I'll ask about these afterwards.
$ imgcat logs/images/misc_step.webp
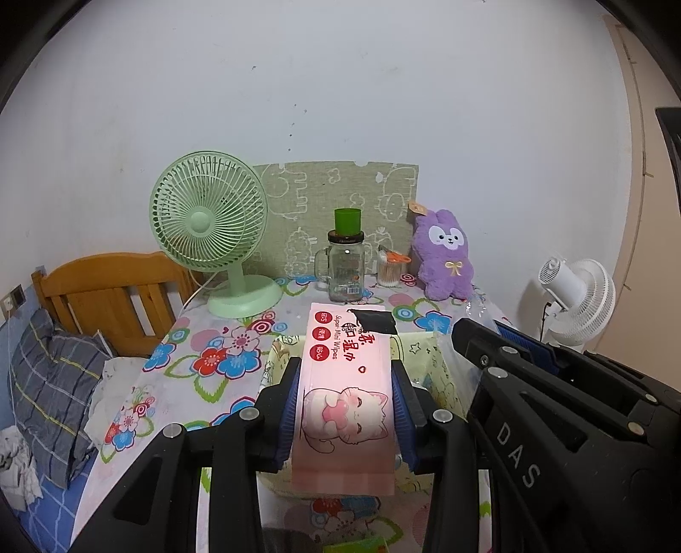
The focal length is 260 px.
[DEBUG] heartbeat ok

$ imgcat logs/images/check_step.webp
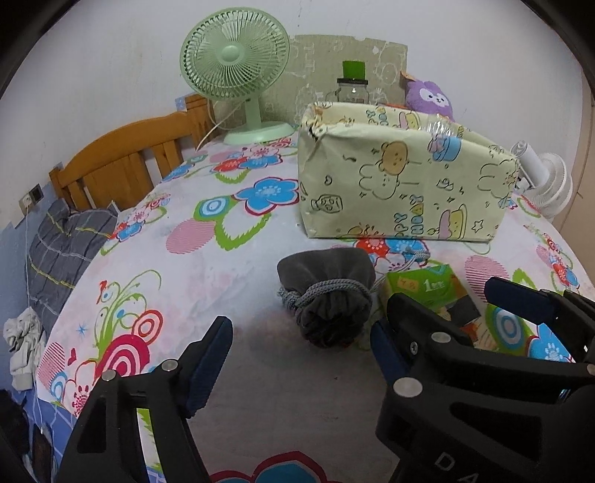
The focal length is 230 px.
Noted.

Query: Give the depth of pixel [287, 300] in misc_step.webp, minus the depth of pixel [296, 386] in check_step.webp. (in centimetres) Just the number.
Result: 44.7
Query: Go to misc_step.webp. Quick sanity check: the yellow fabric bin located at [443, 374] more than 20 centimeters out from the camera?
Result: yes
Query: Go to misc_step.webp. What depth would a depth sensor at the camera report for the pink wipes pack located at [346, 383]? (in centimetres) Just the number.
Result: 10.5
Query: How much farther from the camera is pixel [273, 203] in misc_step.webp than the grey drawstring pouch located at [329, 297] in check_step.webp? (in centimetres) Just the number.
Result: 46.7
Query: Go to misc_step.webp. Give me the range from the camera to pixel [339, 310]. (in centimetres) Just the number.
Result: 13.4
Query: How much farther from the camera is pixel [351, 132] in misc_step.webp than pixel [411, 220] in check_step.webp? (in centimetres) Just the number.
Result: 33.8
